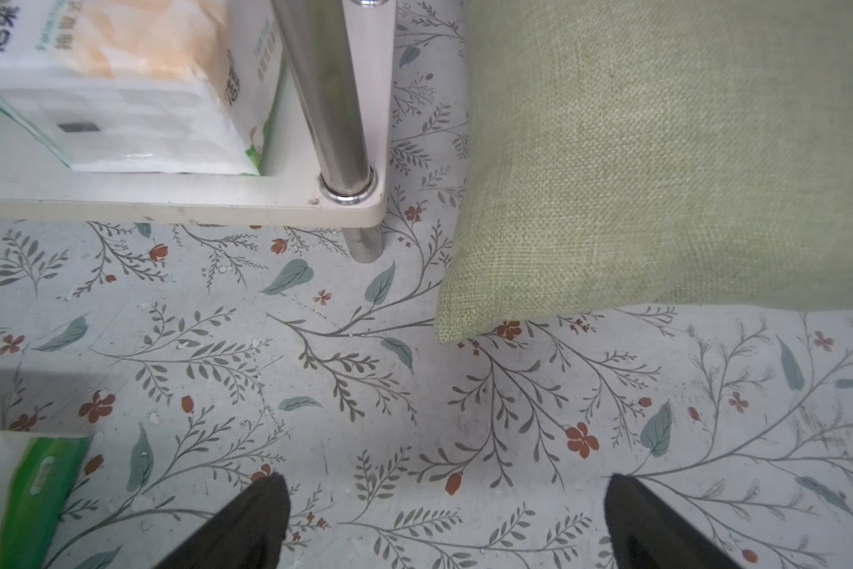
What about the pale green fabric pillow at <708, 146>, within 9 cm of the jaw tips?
nope
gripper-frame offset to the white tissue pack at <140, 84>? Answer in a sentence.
The fingertips will meet the white tissue pack at <140, 84> after a gripper-frame move of 120 mm to the left, 99 mm up and 91 mm forward.
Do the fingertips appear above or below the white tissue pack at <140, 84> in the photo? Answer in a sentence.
The fingertips appear below the white tissue pack at <140, 84> in the photo.
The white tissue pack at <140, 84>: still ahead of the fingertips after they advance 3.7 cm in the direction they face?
yep
